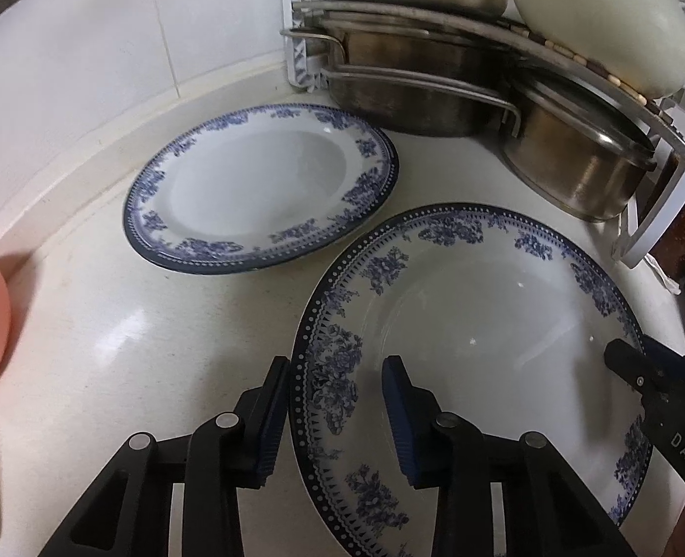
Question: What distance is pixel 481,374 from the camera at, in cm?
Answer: Depth: 12.8 cm.

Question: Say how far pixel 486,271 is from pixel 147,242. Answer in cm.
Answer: 20.7 cm or so.

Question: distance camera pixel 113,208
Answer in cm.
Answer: I'd say 20.7 cm.

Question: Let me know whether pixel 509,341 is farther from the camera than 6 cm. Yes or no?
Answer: yes

